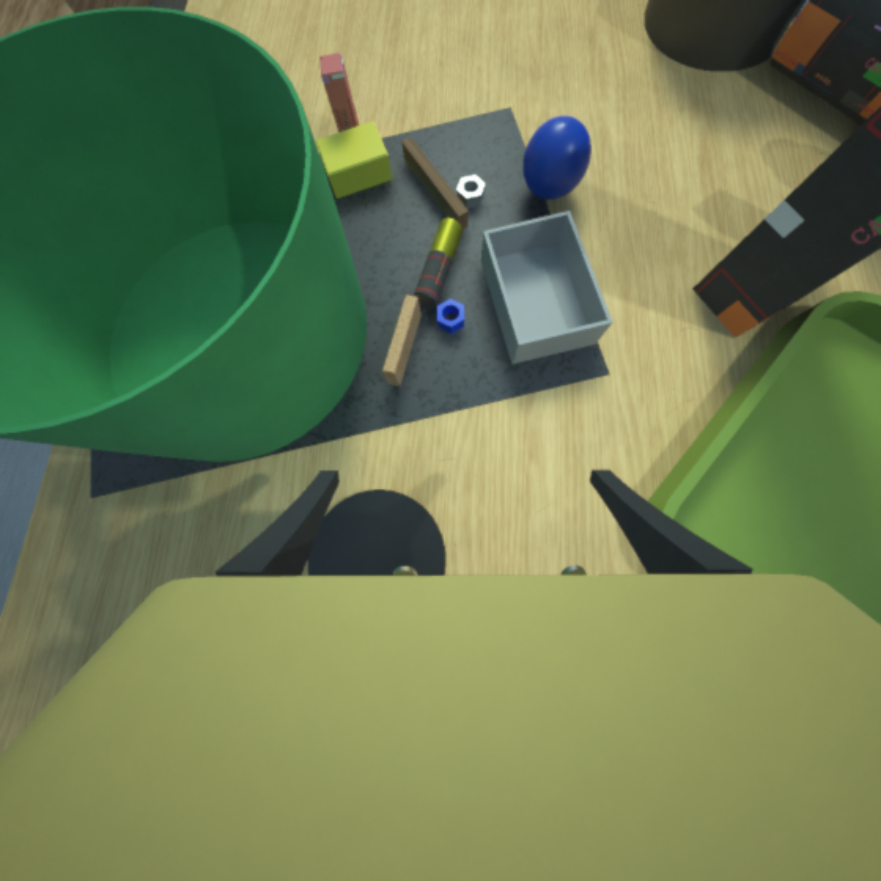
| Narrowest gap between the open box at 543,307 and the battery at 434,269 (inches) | 0.7 |
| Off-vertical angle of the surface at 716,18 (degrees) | 2 |
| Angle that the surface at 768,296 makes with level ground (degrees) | 90 |
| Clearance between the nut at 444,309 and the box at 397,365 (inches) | 0.5 |
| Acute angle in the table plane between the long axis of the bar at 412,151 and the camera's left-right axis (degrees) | 59 |
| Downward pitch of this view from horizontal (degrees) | 77 |
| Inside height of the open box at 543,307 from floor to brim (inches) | 1.0 |
